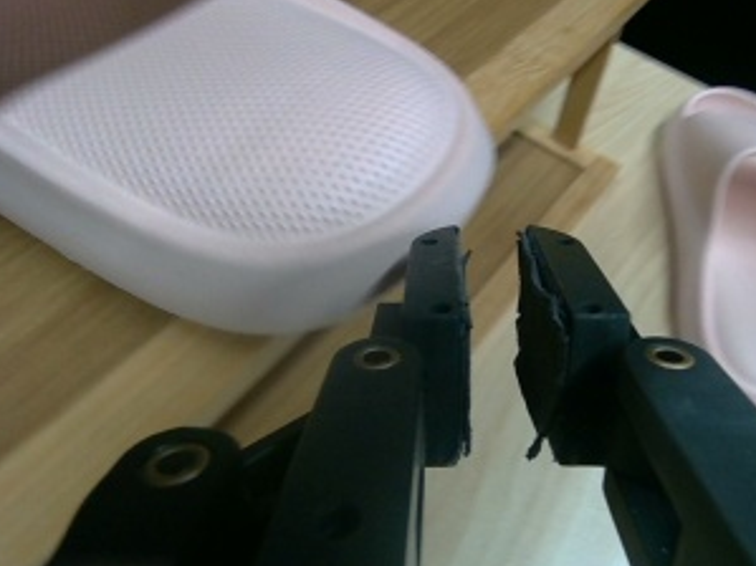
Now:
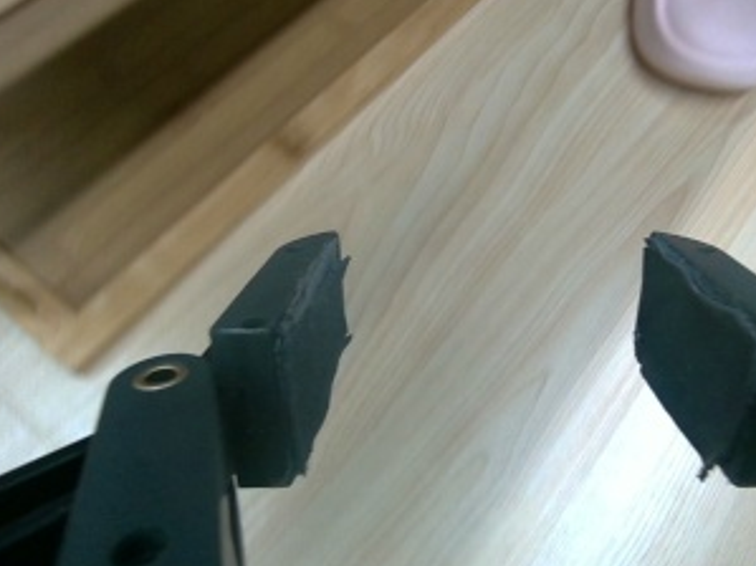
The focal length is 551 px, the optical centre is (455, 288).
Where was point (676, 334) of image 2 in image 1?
on the gripper
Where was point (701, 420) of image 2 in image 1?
on the gripper
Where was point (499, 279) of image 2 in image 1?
out of view
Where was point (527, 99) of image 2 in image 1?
hidden
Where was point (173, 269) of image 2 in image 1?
out of view
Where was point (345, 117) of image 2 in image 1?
hidden
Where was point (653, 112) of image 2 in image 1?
hidden
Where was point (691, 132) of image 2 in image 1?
hidden
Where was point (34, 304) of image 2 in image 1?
out of view
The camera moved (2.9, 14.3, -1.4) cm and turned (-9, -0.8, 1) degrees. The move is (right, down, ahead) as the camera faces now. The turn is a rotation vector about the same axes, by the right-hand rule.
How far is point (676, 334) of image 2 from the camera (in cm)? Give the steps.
Same point in image 1: it moves with the camera, so can't triangulate
Depth ≈ 9.5 cm
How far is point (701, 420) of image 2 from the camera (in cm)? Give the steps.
Same point in image 1: it moves with the camera, so can't triangulate
Depth ≈ 8.7 cm
